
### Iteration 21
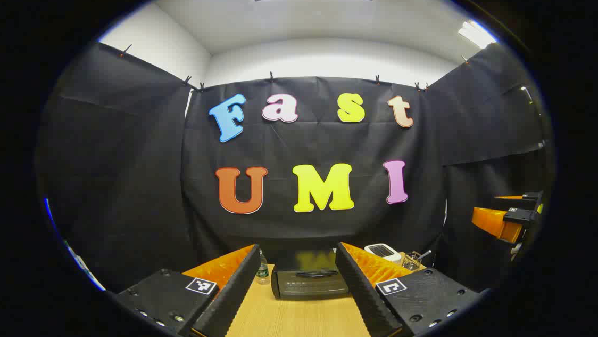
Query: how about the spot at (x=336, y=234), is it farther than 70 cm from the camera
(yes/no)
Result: Yes.
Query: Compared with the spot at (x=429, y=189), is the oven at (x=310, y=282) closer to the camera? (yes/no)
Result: Yes.
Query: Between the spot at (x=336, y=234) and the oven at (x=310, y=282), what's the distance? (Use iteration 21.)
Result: Roughly 42.2 cm in a straight line.

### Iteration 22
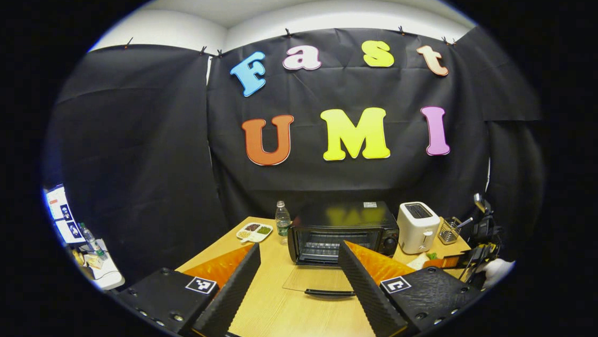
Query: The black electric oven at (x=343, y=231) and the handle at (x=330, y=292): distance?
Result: It comes to 20.9 cm.
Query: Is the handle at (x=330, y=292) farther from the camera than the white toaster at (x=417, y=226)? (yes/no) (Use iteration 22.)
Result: No.
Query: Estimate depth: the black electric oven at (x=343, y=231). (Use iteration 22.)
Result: About 42.0 cm from the camera.
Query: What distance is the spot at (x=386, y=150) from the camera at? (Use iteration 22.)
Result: 75.7 cm or so.
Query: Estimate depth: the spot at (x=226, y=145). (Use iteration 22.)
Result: I'd say 92.9 cm.
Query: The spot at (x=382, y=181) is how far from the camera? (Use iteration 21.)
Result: That's 88.8 cm.
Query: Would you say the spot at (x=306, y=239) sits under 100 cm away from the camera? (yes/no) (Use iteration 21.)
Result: Yes.
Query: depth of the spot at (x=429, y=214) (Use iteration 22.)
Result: It's about 44.5 cm away.
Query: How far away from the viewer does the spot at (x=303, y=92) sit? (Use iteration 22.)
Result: It's about 81.7 cm away.
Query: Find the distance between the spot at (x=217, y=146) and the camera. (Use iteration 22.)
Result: Approximately 93.4 cm.
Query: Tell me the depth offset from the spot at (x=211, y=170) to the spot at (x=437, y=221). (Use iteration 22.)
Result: Looks like -54.5 cm.
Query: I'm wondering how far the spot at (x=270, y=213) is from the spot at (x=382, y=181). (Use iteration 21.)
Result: Approximately 66.3 cm.
